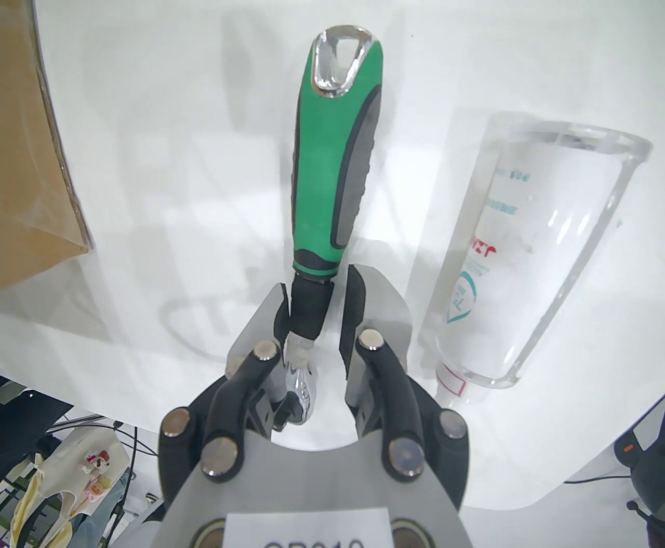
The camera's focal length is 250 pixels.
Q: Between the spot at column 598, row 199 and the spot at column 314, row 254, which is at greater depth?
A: the spot at column 314, row 254
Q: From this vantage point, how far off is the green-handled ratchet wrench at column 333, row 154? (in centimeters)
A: 7.8cm
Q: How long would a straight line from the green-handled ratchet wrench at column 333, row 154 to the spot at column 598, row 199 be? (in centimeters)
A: 7.5cm
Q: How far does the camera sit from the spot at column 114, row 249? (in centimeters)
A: 15.5cm
